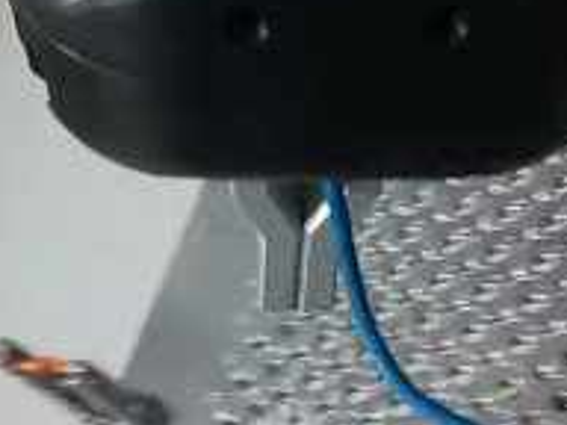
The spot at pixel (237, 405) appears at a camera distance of 0.400 meters.
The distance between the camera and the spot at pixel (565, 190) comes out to 0.410 meters.
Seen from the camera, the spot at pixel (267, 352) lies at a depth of 0.409 meters.
